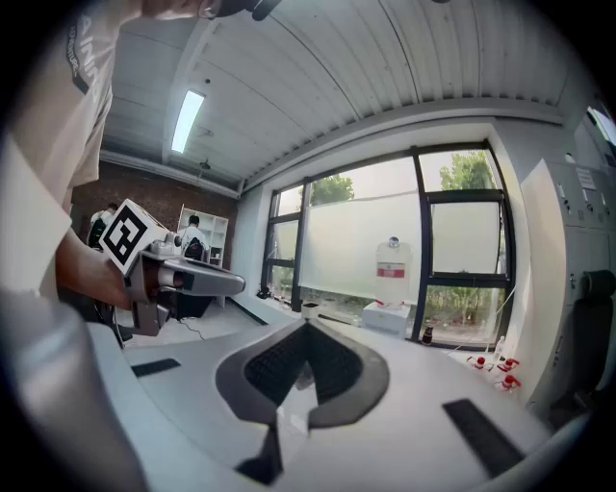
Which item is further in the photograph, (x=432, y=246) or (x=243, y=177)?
(x=243, y=177)

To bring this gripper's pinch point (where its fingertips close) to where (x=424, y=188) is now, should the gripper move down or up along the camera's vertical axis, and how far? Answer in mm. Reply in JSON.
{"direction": "up", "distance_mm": 681}

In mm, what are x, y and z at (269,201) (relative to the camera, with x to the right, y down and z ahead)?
(-832, -947, 2867)

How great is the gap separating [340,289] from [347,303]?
0.671 feet

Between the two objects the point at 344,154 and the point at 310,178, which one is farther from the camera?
the point at 310,178

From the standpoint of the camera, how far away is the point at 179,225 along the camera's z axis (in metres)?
2.294

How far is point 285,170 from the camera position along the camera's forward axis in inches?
92.50

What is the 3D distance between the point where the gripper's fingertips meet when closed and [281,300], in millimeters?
2348

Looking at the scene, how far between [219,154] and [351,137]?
225.2 cm

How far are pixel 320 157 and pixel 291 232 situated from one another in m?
1.316

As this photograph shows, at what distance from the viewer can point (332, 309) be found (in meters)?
1.911

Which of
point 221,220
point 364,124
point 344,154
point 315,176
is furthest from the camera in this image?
point 221,220

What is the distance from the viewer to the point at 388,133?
1.306 m

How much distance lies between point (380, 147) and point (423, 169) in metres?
0.586

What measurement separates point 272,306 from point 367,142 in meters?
2.599

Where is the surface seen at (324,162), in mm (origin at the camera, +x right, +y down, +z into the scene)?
(215, -1248, 1967)

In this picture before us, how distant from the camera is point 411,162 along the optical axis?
56.86 inches

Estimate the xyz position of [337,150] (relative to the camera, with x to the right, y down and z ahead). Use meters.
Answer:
(0.362, -1.297, 1.718)

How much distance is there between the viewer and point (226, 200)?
313.9 cm

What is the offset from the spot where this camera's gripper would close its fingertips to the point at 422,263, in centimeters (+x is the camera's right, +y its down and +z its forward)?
(110.8, 11.3, 111.6)

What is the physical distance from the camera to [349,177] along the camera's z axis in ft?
6.455

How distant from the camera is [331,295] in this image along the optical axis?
6.398 ft

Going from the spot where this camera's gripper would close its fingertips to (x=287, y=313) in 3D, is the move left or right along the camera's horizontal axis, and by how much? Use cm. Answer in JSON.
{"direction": "left", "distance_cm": 31.0}

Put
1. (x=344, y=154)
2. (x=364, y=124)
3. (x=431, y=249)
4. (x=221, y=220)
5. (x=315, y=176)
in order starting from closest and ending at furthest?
(x=431, y=249)
(x=364, y=124)
(x=344, y=154)
(x=315, y=176)
(x=221, y=220)

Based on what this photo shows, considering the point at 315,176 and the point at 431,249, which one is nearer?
the point at 431,249

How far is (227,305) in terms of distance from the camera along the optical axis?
2.722 metres

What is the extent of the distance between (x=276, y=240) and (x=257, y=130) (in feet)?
6.204
